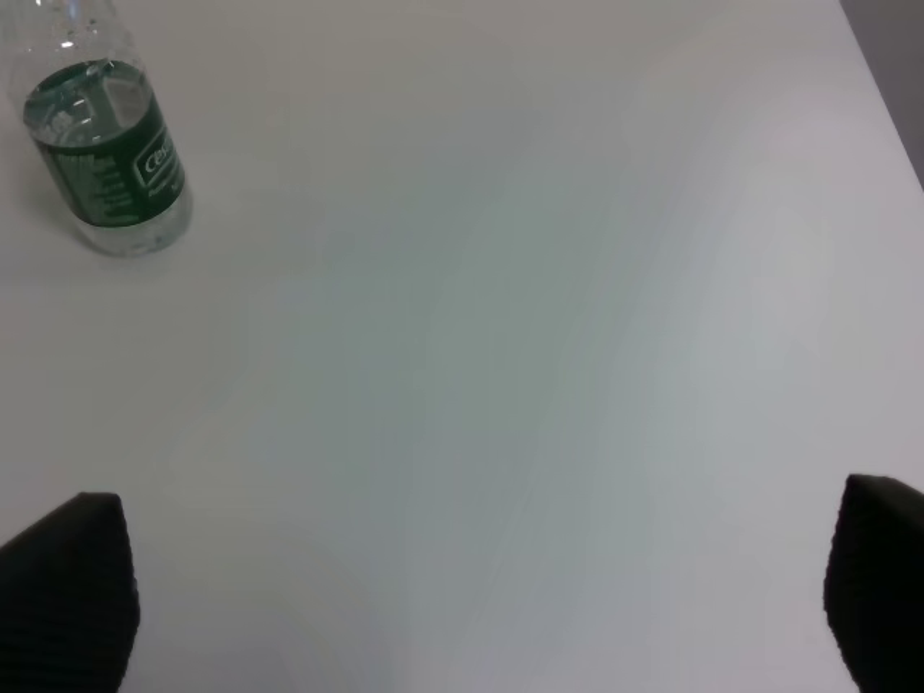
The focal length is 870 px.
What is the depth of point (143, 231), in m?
0.431
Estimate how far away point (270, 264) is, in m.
0.442
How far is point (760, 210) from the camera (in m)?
0.468
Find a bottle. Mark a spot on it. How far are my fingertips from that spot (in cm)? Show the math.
Where the fingertips would meet: at (492, 575), depth ≈ 12.0 cm
Bottle: at (78, 87), depth ≈ 37.2 cm
Forward = object depth - fingertip depth = 37.2 - 12.0 = 25.2 cm
Right of the fingertips ≈ -16.5 cm
Down from the fingertips ≈ -14.3 cm
Total distance = √(forward² + right² + down²) = √(25.2² + (-16.5)² + (-14.3)²) = 33.3 cm
